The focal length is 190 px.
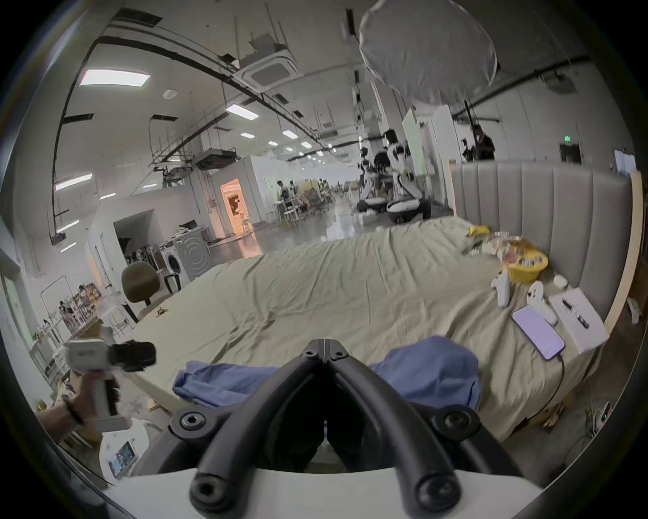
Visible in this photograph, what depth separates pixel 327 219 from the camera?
524.9 centimetres

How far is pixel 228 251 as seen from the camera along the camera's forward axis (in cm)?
491.1

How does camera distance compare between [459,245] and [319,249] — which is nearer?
[459,245]

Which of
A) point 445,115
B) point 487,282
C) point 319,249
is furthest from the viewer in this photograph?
point 445,115

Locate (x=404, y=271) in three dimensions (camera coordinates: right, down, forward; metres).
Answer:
(0.289, 0.041, 0.653)

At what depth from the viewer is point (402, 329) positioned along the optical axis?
1.350ft

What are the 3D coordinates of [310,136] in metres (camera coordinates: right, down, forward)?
(-0.561, -4.970, 6.718)

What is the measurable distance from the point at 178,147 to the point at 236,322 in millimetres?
6969

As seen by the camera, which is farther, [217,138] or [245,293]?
[217,138]

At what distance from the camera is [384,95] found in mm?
4348

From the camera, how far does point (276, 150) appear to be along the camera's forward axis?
7.050m

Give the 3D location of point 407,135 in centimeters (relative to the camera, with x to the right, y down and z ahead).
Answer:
(194.0, -290.6, 360.0)

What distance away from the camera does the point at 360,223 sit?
140.32 inches

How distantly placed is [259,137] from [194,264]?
660.5cm

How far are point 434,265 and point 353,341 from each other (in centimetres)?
42.6

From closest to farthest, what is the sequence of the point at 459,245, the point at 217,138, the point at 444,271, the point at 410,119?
the point at 444,271
the point at 459,245
the point at 410,119
the point at 217,138

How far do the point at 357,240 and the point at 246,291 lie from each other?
680 mm

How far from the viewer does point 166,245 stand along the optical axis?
2271 millimetres

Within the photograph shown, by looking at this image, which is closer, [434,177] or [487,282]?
[487,282]

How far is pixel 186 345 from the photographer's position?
522 millimetres

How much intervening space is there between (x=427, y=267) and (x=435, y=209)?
3.218m

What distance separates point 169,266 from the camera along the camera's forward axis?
2.467m

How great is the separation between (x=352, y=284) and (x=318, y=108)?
8.496 metres
